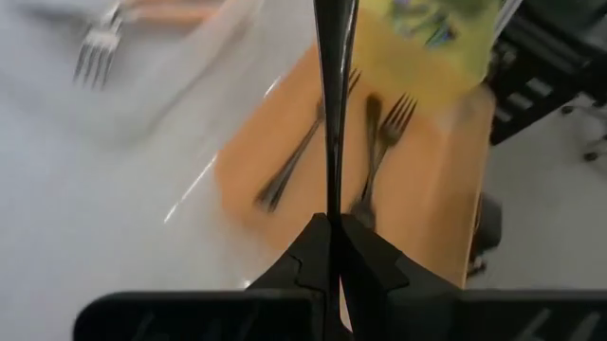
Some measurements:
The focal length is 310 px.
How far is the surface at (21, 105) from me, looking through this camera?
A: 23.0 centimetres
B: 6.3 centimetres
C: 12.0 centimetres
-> A
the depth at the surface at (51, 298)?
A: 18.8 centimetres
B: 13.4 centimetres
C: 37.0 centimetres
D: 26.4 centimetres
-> A
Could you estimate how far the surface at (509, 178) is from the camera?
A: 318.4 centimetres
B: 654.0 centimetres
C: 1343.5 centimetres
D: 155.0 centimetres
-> D
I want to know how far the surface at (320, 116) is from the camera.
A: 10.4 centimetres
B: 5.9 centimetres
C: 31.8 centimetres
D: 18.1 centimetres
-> C
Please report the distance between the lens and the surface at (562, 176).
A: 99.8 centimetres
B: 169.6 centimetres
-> B
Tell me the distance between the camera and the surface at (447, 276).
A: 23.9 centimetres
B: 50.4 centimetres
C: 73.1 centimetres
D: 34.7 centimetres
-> A
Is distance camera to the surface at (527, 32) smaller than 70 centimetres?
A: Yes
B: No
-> A
